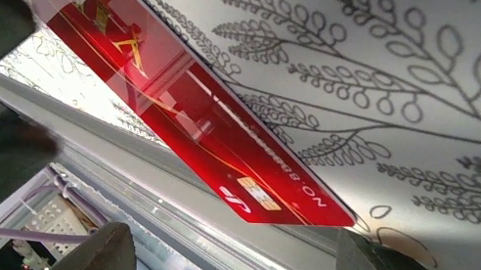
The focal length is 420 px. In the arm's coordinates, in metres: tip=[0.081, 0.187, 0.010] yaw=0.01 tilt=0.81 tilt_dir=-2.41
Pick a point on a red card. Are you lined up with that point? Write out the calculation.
Red card: pixel (102, 20)
Where the gripper would land if lowered straight down: (267, 207)
Offset right in the picture ≈ -0.044 m
Offset up in the picture ≈ 0.036 m
Picture right, in the arm's axes = (cos(yaw), sin(yaw)) = (cos(0.01), sin(0.01)) = (1.000, 0.010)
Picture up, in the arm's axes = (-sin(yaw), cos(yaw)) = (-0.010, 1.000)
Move = offset right × picture right + offset up × picture up = -0.044 × (1.000, 0.010) + 0.036 × (-0.010, 1.000) = (-0.044, 0.036) m
Goal = tip + move = (0.081, 0.187) + (-0.044, 0.036) = (0.037, 0.223) m
Distance to move = √((-0.044)² + 0.036²) = 0.057 m
Lined up (within 0.02 m)? 0.057 ≥ 0.02, so no
